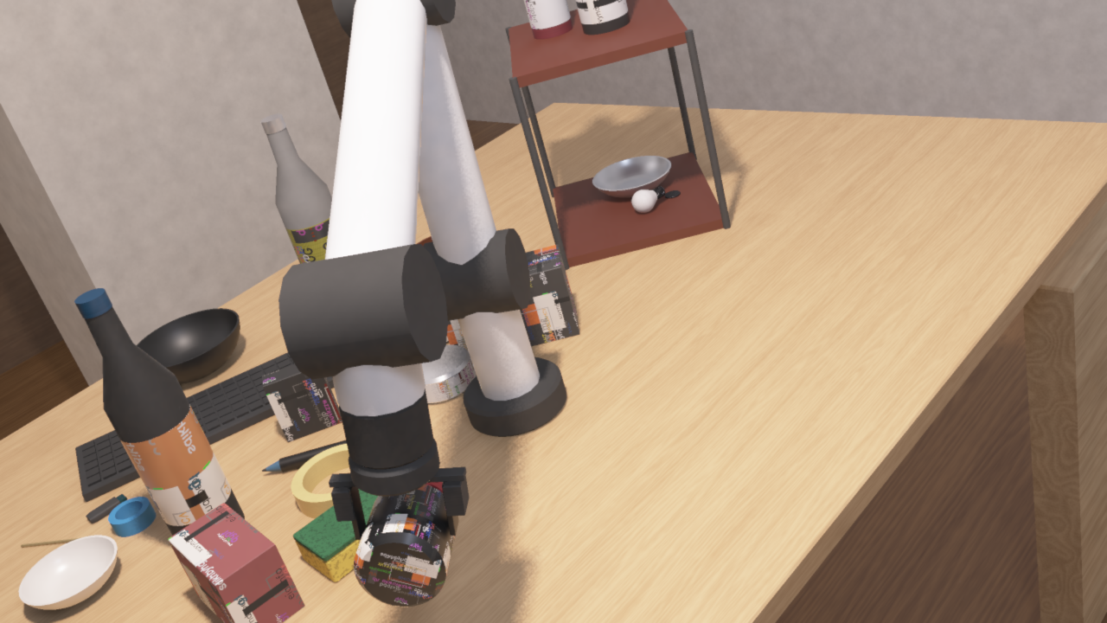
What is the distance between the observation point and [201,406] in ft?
4.660

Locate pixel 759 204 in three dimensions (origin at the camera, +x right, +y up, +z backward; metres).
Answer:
(0.296, 0.153, -1.561)

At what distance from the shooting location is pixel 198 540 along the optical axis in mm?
1046

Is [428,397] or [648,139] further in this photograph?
[648,139]

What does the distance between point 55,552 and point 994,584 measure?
1630mm

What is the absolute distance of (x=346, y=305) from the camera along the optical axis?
769mm

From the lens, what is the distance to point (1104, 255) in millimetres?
1598

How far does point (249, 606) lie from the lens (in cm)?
100.6

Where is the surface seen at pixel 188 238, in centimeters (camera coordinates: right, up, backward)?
(-92.6, 18.5, -275.7)

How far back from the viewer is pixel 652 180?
5.538ft

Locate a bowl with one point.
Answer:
(194, 342)

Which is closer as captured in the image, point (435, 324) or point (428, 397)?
point (435, 324)

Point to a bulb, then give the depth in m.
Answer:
[647, 199], 1.579 m

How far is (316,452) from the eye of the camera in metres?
1.254

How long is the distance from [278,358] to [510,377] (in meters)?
0.437

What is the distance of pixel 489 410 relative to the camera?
3.938ft

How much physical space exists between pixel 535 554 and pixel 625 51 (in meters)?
0.684

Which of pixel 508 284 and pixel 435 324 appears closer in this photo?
pixel 435 324

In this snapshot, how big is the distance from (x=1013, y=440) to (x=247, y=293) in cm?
164.3
